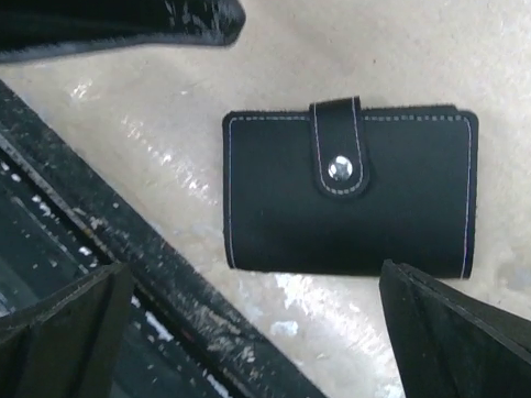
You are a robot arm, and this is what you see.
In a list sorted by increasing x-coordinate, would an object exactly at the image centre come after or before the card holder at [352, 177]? Before
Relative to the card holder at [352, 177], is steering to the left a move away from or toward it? Away from
